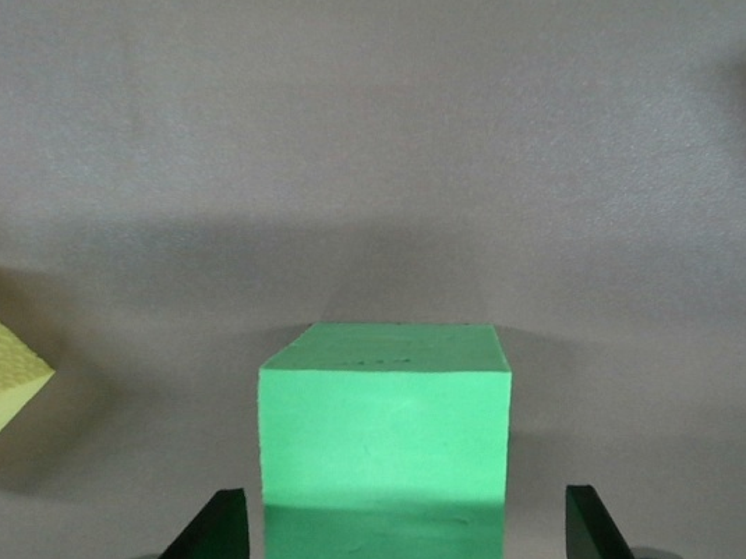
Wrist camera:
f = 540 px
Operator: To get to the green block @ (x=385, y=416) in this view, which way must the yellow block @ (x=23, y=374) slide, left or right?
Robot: right
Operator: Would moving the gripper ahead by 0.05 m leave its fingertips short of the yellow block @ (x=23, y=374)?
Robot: No.
